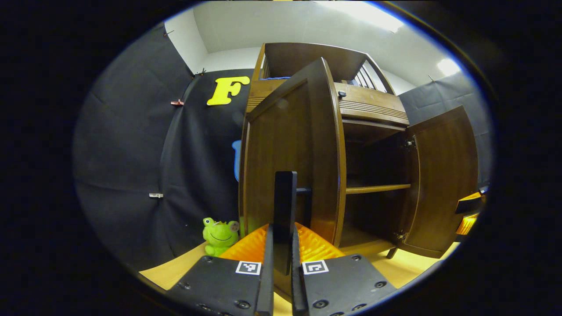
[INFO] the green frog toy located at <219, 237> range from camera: 395 millimetres
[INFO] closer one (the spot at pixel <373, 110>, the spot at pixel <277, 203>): the spot at pixel <277, 203>
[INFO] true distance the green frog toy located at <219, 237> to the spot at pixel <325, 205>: 448 millimetres
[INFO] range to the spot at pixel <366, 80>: 594 millimetres
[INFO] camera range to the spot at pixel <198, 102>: 838 millimetres
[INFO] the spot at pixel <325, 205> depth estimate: 132 millimetres
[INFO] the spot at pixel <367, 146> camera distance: 645 millimetres
